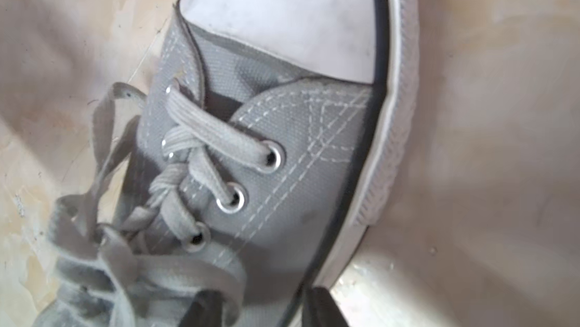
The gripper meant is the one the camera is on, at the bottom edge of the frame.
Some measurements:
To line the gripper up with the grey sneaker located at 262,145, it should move 1 millimetre to the right and 37 millimetres up.
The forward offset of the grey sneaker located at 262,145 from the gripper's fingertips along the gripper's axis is 24 millimetres.
